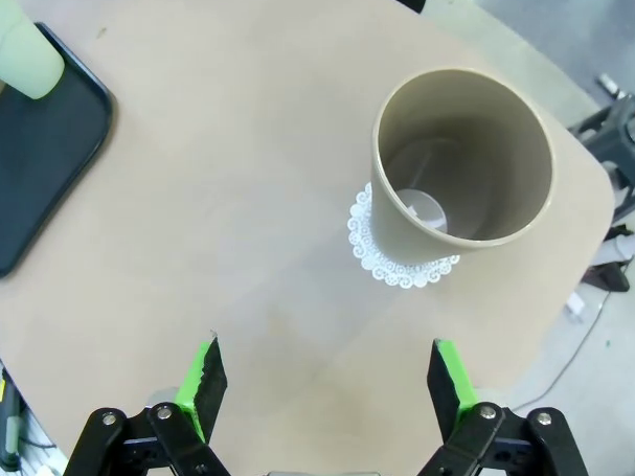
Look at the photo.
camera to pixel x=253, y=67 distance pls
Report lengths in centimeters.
The camera is 34.4 cm from pixel x=253, y=67.
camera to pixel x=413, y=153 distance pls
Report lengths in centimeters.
The camera is 24.0 cm from pixel x=413, y=153.
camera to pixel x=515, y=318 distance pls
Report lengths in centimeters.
The camera is 28.6 cm from pixel x=515, y=318.
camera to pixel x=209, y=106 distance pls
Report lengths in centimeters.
The camera is 33.9 cm from pixel x=209, y=106.
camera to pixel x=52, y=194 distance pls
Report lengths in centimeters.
The camera is 32.8 cm from pixel x=52, y=194.
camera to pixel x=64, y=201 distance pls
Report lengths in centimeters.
The camera is 33.3 cm from pixel x=64, y=201.
